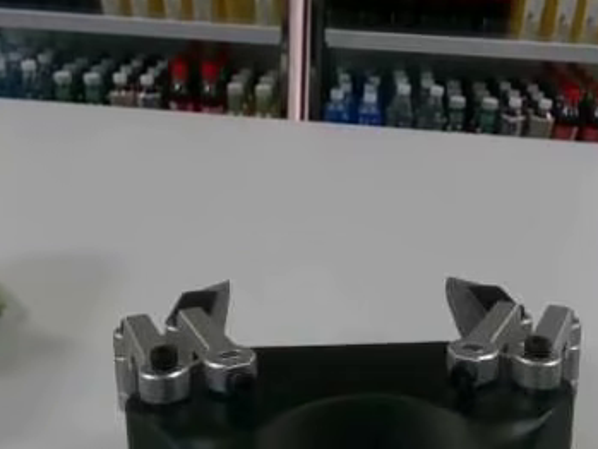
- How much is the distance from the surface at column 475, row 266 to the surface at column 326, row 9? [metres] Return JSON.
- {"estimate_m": 1.05}
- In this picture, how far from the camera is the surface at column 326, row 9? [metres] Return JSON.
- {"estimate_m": 1.28}
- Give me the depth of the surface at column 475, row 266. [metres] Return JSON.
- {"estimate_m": 0.37}
